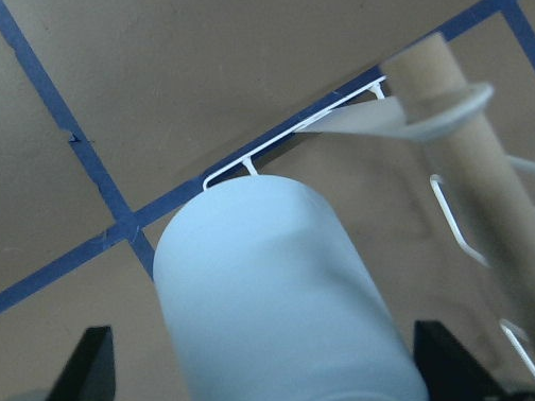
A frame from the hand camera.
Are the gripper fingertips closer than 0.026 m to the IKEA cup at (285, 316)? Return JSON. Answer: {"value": false}
